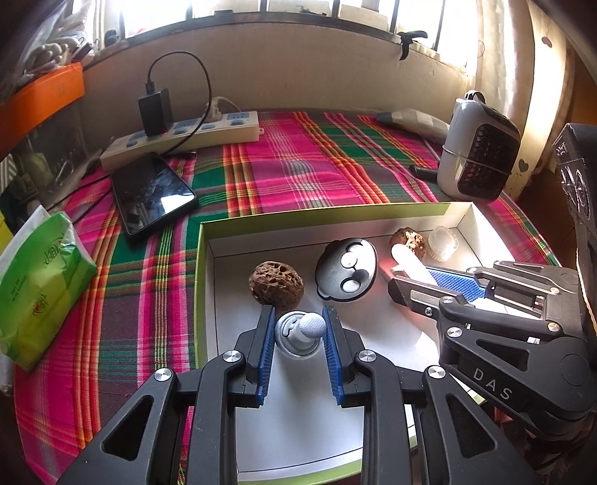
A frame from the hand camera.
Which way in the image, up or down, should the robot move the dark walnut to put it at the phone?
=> Up
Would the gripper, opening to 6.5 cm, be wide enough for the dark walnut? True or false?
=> True
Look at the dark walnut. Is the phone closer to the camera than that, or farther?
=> Farther
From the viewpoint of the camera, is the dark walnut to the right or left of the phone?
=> Right
